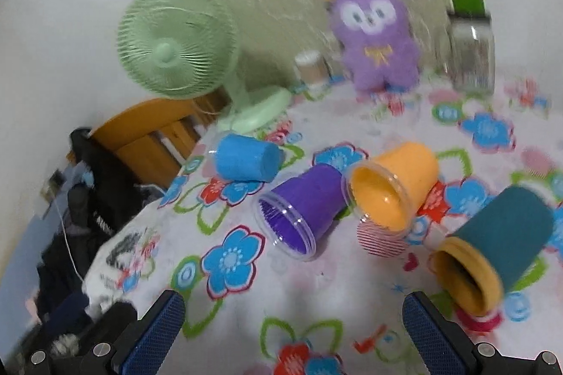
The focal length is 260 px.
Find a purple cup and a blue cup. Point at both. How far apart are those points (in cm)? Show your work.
Purple cup: pixel (299, 210), depth ≈ 21.4 cm
Blue cup: pixel (246, 158), depth ≈ 32.3 cm
Offset across the image ≈ 9.4 cm
Depth offset = 32.3 − 21.4 = 10.9 cm
Distance = √(offset across the image² + depth offset²) = √(9.4² + 10.9²) = 14.4 cm
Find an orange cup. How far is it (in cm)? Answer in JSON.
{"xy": [393, 186], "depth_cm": 19.9}
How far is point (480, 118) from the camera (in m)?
0.282
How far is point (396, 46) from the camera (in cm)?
33.2
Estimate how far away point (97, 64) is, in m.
0.536
